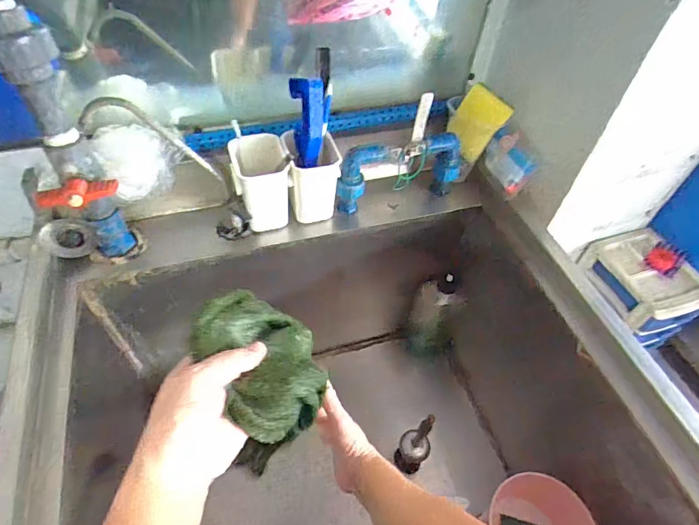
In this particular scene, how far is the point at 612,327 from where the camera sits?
0.556m

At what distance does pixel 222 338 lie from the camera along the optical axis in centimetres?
34.9

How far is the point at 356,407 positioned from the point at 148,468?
0.734m

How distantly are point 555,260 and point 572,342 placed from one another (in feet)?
0.375

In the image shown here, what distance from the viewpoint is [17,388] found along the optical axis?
46.3 centimetres

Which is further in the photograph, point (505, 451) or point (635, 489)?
point (505, 451)

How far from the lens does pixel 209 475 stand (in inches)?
12.16

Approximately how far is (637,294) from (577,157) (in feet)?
0.923

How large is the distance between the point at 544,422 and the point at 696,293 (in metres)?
0.329

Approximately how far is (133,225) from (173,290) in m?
0.116

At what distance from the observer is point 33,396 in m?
0.475

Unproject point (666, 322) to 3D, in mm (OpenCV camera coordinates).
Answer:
(538, 101, 742)

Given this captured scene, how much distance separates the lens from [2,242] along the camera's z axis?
2.357 feet

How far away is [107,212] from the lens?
58.3cm

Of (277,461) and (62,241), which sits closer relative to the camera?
(62,241)

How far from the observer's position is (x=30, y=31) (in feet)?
1.470

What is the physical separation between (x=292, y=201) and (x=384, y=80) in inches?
12.09

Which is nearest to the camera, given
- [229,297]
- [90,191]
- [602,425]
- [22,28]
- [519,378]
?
[229,297]

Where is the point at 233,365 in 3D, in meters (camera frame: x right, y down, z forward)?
(-0.085, 0.075, 0.324)

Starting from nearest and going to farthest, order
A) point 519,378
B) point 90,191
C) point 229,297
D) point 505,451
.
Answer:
point 229,297, point 90,191, point 519,378, point 505,451

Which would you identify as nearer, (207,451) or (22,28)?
(207,451)

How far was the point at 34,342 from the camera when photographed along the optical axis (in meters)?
0.504

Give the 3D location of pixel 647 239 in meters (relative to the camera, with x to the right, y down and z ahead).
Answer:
(0.535, -0.042, 0.785)
